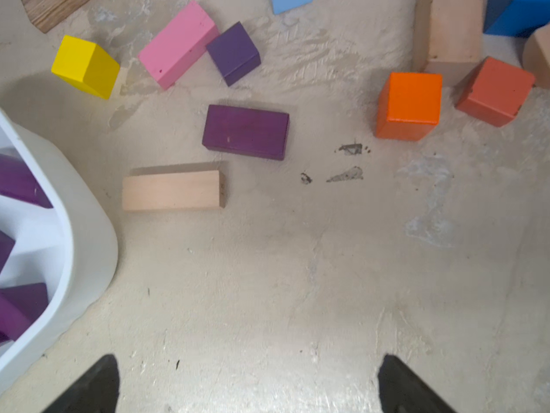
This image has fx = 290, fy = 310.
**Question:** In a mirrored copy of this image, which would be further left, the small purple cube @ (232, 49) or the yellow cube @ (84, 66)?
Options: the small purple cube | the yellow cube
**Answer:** the small purple cube

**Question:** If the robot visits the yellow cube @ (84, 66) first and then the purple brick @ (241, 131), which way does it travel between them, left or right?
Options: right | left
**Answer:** right

